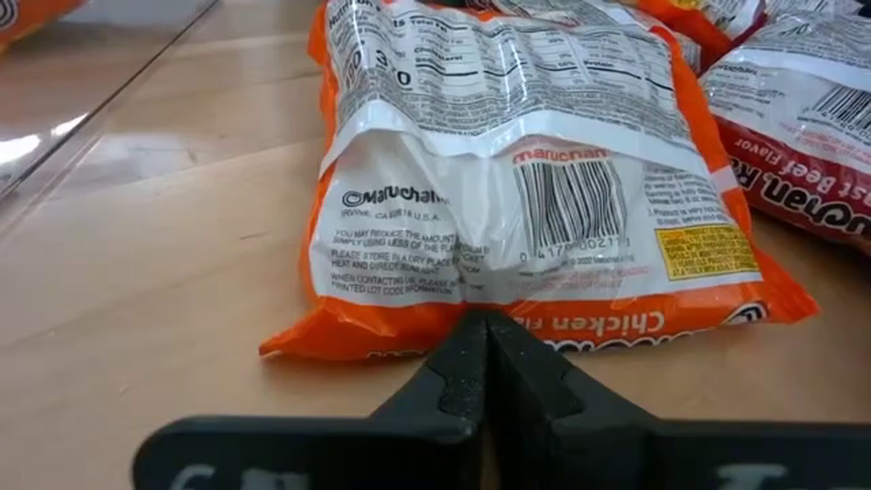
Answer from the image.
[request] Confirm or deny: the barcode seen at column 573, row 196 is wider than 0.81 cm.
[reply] yes
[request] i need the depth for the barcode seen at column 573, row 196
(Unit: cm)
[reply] Close to 11.1 cm.
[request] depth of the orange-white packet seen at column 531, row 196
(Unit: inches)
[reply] Around 4.2 in.
